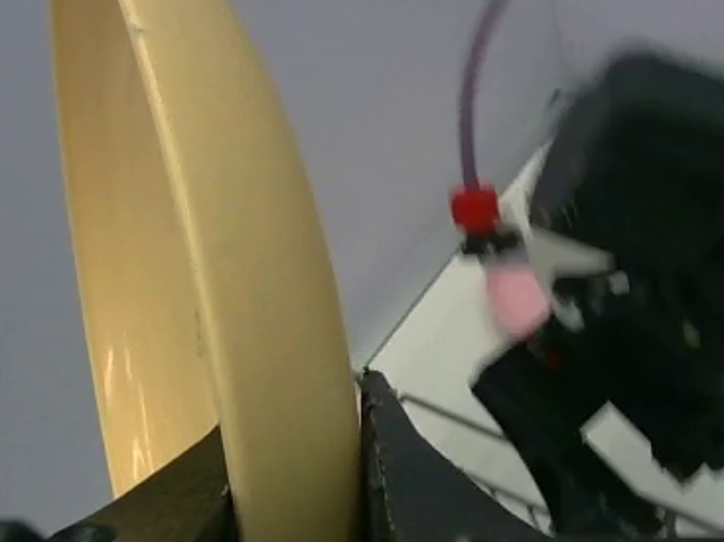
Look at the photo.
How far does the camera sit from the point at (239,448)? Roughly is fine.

Roughly 9 cm.

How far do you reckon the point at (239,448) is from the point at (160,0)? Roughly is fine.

Roughly 6 cm.

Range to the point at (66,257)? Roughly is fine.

Roughly 50 cm.

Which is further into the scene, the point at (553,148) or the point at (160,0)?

The point at (553,148).

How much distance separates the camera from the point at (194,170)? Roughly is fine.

Roughly 9 cm.

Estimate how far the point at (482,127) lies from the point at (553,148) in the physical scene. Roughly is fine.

Roughly 58 cm.

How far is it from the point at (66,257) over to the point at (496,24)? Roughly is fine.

Roughly 51 cm.

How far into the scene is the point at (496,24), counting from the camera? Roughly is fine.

Roughly 80 cm.

